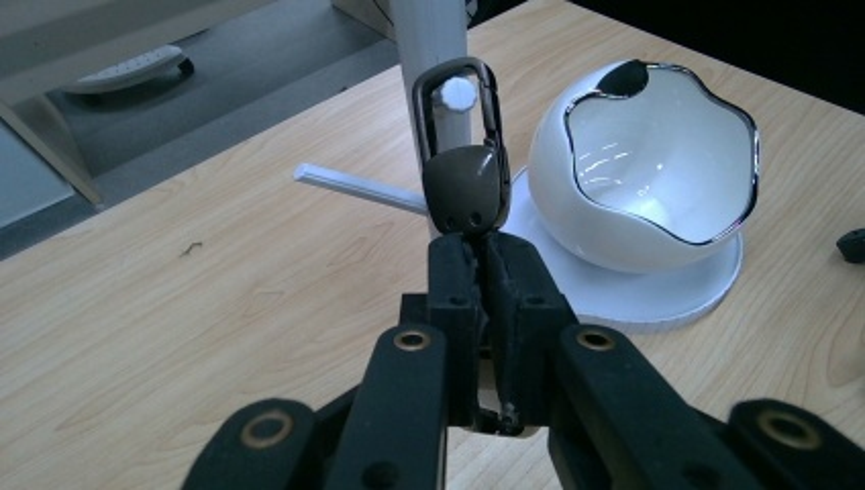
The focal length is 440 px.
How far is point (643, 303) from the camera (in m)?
0.280
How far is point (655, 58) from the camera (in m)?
0.468
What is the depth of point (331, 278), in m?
0.328
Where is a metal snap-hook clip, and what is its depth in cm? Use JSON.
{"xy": [464, 184], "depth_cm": 11.8}
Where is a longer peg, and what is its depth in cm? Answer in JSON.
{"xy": [358, 184], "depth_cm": 16.2}
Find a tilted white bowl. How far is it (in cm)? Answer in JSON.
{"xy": [655, 166], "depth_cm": 31.4}
